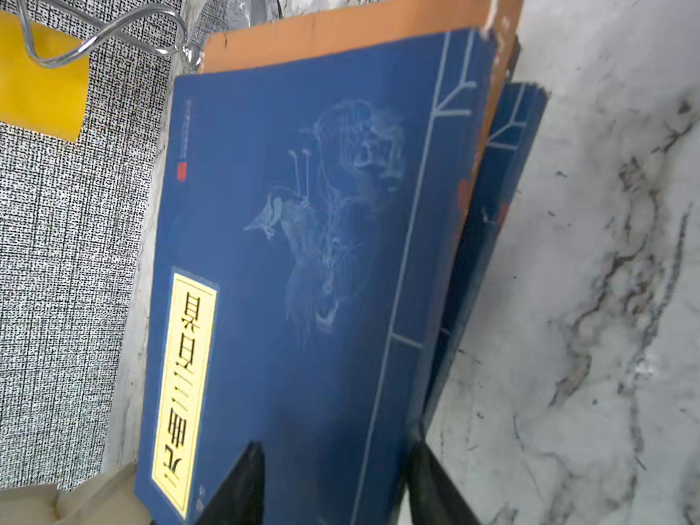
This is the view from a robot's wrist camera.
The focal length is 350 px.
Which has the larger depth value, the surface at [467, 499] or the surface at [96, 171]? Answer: the surface at [96, 171]
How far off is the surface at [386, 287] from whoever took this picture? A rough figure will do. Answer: approximately 0.08 meters
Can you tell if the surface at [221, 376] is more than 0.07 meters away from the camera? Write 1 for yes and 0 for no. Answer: 1
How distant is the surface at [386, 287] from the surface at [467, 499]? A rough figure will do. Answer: approximately 0.11 meters
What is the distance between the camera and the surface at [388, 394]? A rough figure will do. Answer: approximately 0.08 meters
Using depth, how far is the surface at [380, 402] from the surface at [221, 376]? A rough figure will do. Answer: approximately 0.07 meters
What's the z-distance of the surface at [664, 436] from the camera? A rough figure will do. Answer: approximately 0.11 meters
